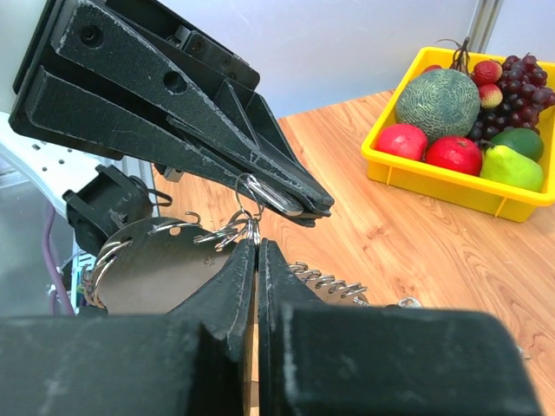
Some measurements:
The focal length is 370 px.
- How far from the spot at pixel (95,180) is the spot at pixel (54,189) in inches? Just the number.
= 1.6
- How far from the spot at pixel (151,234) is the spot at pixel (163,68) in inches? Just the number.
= 2.5
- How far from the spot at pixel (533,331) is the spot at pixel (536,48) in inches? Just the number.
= 22.1
